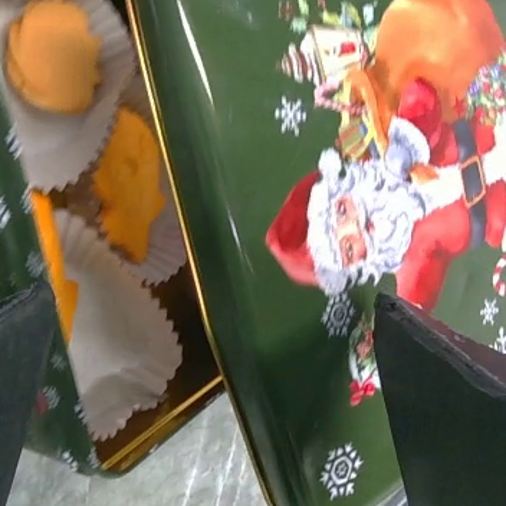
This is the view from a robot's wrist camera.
Question: After a 90-degree clockwise rotation of the image, is the orange cookie near (52, 55) positioned above or below the lid near (368, 137)?
Answer: above

Question: Counting pixel columns from the left edge, does the orange cookie near (52, 55) sit in a higher-numbered column than the lid near (368, 137)?
Answer: no

Question: If objects in the photo were listed from top to bottom, which of the lid near (368, 137) or the orange cookie near (52, 55) would come earlier?
Answer: the orange cookie

